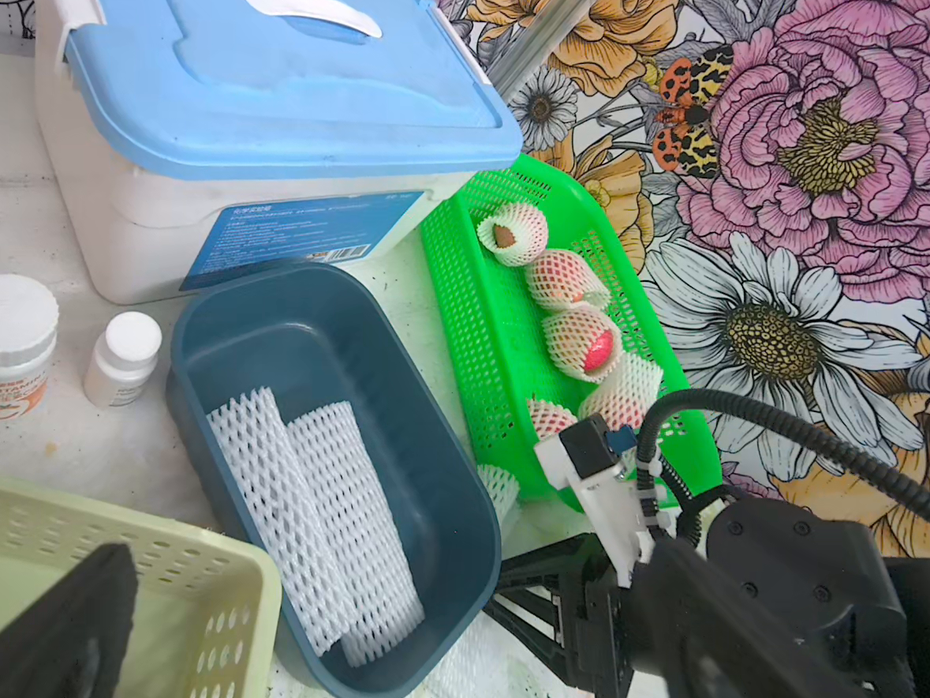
Would lifting the blue rectangular label at x=321, y=228 straight up in the picture leave it on the left side of the image?
yes
Sliding the camera sideways to centre the blue tub at x=295, y=331, which way should it move, left or right?
left
